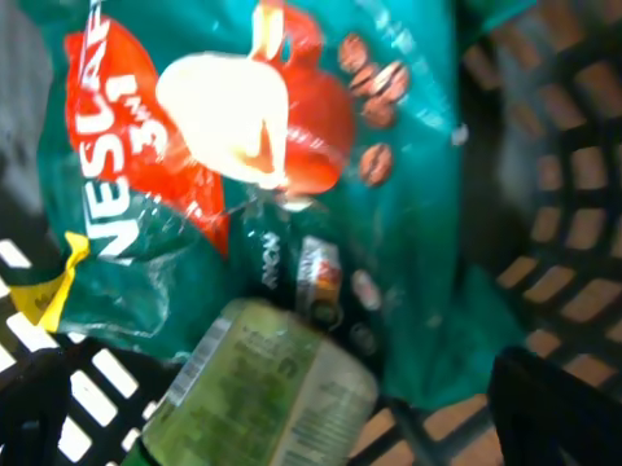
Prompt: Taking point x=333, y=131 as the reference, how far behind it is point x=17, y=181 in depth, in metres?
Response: Around 0.075m

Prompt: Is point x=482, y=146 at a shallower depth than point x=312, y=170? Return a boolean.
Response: False

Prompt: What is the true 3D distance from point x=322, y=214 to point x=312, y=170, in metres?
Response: Around 0.018m

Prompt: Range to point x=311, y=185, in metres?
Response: Around 0.162m

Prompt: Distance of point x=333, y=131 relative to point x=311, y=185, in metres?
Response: Around 0.022m

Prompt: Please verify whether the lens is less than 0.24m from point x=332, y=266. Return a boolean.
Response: True

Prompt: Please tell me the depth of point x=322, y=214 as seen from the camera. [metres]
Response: Around 0.167m

